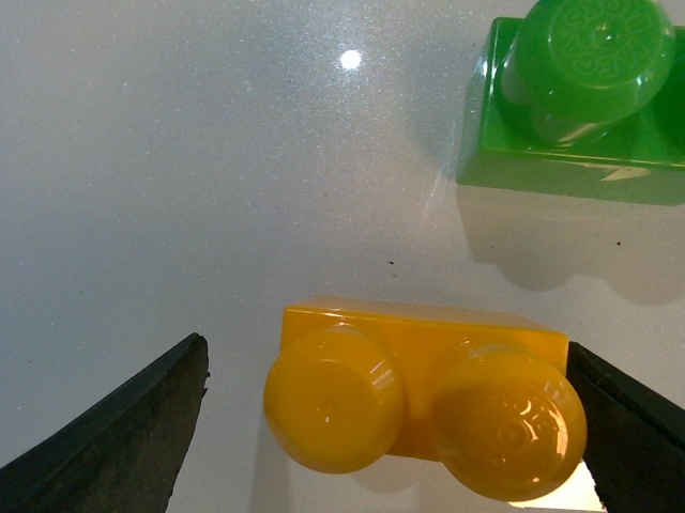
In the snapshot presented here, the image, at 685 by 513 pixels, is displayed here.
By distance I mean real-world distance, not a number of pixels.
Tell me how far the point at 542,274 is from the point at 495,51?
6.8cm

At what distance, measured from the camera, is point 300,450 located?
3.01 inches

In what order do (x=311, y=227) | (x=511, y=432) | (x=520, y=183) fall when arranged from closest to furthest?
(x=511, y=432) < (x=520, y=183) < (x=311, y=227)

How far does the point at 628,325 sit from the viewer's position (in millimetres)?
127

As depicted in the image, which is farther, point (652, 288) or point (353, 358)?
point (652, 288)

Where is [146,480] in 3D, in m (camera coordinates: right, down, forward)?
(-0.035, 0.039, 0.076)

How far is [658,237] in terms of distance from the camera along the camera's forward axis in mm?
127

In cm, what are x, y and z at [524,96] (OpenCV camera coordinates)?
(3.5, -3.2, 8.1)

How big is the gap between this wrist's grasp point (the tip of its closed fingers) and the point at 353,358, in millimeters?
26

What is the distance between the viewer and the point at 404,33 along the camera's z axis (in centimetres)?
13.8

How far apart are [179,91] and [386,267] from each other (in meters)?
0.094

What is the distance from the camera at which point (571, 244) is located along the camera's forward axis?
0.130 meters

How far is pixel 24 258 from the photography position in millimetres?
153

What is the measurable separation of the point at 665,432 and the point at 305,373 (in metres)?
0.062

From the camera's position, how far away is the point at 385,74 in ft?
0.454

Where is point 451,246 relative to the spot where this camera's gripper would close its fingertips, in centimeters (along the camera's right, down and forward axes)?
(2.5, -2.7, 3.2)

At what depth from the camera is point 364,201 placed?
0.138m

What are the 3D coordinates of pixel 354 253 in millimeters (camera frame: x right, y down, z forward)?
(4, -3, 137)

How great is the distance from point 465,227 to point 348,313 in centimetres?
5.9

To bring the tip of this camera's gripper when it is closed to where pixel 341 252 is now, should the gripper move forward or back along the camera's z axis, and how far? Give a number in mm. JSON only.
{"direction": "forward", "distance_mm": 36}

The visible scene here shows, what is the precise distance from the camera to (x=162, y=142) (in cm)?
14.8

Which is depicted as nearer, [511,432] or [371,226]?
[511,432]

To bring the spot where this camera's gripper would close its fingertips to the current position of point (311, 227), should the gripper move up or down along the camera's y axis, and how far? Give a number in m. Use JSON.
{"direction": "up", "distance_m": 0.033}

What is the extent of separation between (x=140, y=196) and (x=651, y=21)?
0.477ft

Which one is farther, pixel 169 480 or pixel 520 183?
pixel 520 183

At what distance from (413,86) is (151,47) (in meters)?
0.093

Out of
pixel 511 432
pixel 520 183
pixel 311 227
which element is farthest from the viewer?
pixel 311 227
